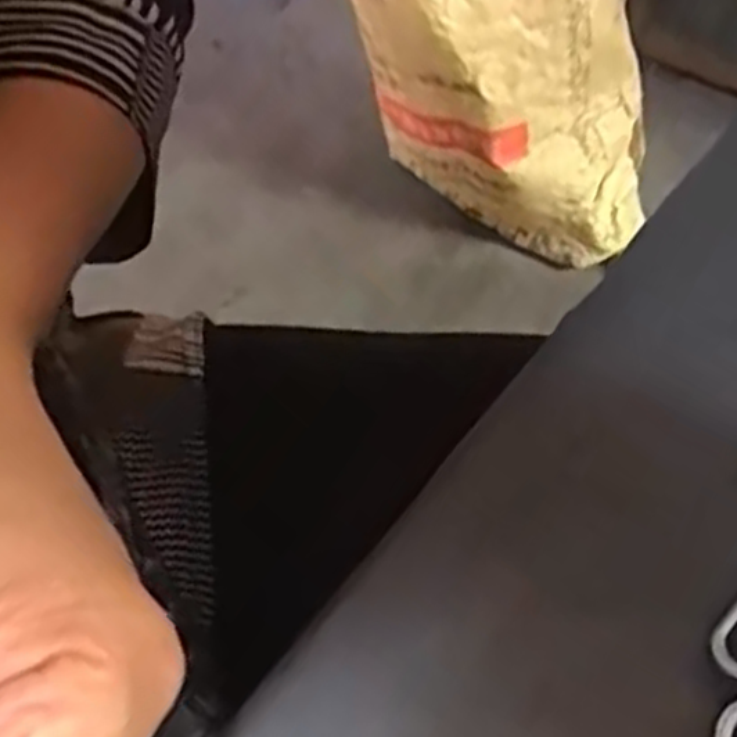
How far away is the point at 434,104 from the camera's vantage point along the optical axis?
3.522 feet

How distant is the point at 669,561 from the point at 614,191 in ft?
3.159

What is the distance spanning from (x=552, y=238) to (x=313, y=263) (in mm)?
313

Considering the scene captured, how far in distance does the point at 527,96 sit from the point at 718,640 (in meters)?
0.883

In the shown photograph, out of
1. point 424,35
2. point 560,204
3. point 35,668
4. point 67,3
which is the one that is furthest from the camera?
point 560,204

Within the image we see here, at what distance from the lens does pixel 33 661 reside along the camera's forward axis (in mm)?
170

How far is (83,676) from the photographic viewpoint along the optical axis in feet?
0.555

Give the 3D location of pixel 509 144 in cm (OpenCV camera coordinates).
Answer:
(14.5, -23.1, 105.6)

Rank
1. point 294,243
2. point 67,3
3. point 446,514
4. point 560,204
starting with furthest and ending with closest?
point 294,243 → point 560,204 → point 67,3 → point 446,514

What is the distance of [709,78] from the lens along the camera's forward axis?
3.899 ft

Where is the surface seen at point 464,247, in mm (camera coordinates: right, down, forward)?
(115, -145, 1228)

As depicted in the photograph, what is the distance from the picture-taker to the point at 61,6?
0.294 meters

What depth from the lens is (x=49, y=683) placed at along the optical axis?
0.168 metres

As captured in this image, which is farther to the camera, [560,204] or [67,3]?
[560,204]

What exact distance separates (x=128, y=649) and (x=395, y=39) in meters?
0.938

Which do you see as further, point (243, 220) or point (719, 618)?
point (243, 220)

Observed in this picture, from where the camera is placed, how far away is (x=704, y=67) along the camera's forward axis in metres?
1.179

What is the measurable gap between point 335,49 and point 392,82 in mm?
339

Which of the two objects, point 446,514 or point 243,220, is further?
point 243,220

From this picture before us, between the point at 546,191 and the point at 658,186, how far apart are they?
0.319 m

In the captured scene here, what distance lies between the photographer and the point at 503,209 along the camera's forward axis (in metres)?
1.148

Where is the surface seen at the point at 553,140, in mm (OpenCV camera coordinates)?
(195, -240, 1074)

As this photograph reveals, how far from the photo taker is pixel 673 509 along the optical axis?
9.31 inches
